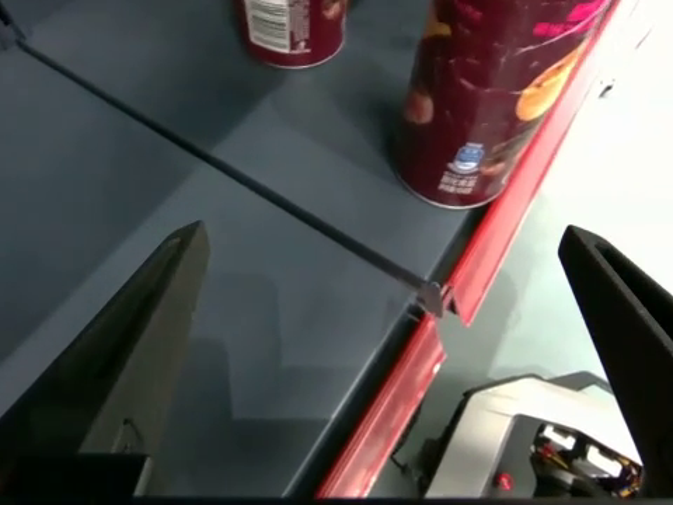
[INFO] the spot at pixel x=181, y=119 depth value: 27.2 cm
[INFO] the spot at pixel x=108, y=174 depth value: 25.4 cm
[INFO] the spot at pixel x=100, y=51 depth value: 29.4 cm
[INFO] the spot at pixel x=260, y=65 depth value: 29.2 cm
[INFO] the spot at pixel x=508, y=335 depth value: 117.1 cm
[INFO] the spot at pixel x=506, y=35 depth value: 16.1 cm
